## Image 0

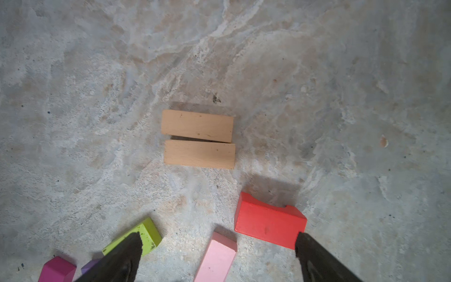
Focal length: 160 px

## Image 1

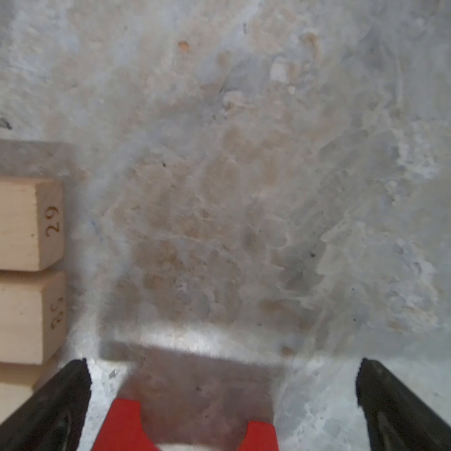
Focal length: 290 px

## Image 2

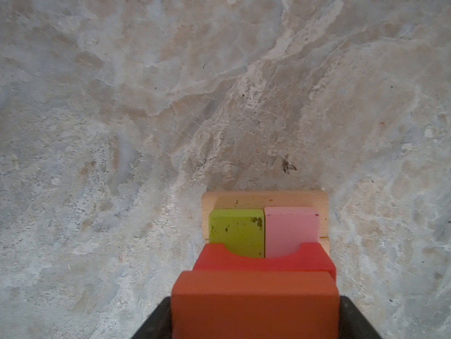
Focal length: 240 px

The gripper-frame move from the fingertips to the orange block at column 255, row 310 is 0.1 centimetres to the right, 1.1 centimetres up and 0.7 centimetres back.
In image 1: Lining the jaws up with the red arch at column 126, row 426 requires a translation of 3.1 centimetres to the left and 1.8 centimetres down.
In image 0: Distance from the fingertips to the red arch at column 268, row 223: 7.0 centimetres.
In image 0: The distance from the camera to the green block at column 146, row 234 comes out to 17.3 centimetres.
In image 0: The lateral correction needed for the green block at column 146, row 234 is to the left.
